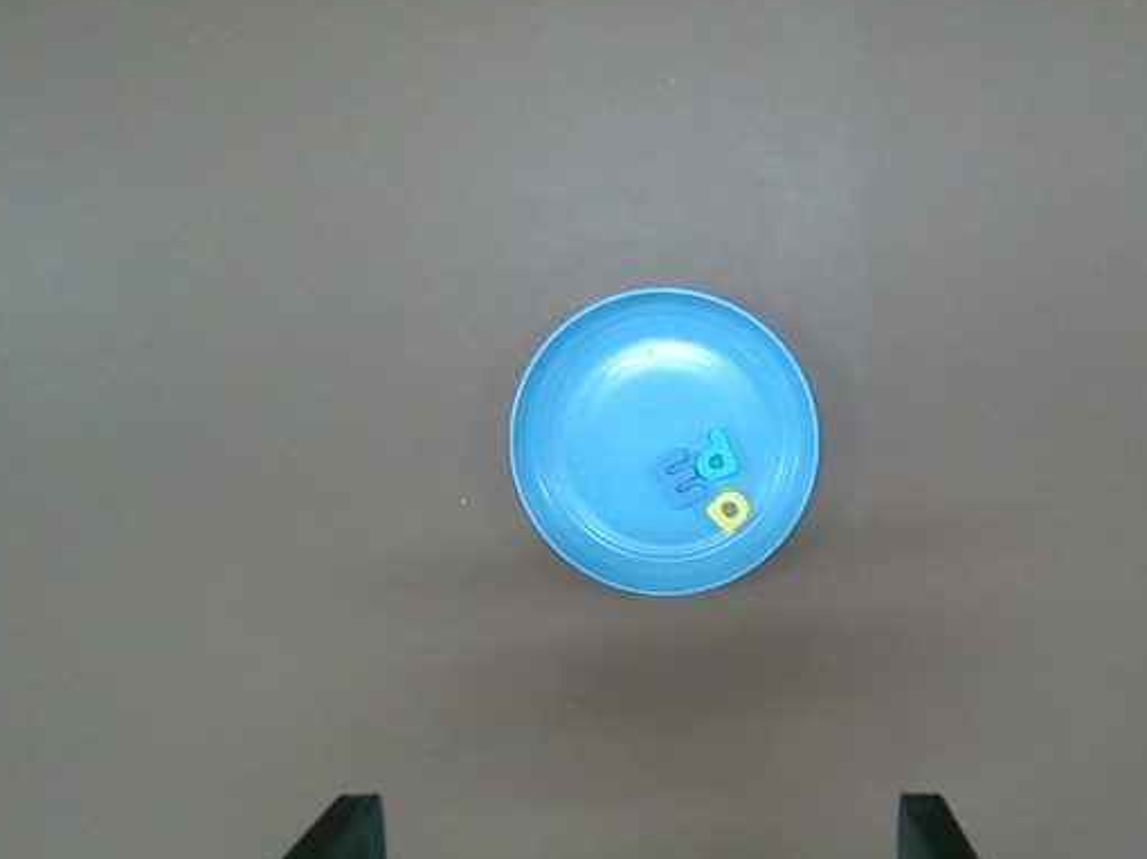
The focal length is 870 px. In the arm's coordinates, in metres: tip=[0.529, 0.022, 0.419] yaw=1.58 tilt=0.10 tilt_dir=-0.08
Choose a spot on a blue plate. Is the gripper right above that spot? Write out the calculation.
Blue plate: pixel (664, 417)
Going straight down, the gripper lands at: (689, 460)
Gap right in the image ~ -0.016 m
Gap up in the image ~ 0.028 m
Image right, in the arm's axes = (cos(yaw), sin(yaw)) = (cos(1.58), sin(1.58)) = (-0.009, 1.000)
Image up, in the arm's axes = (-sin(yaw), cos(yaw)) = (-1.000, -0.009)
Move = gap right * image right + gap up * image up = -0.016 * (-0.009, 1.000) + 0.028 * (-1.000, -0.009) = (-0.028, -0.016) m
Goal = tip + move = (0.529, 0.022) + (-0.028, -0.016) = (0.501, 0.006) m
Distance to move = sqrt((-0.028)**2 + (-0.016)**2) = 0.032 m
Lined up (within 0.02 m)? 0.032 >= 0.02, so no
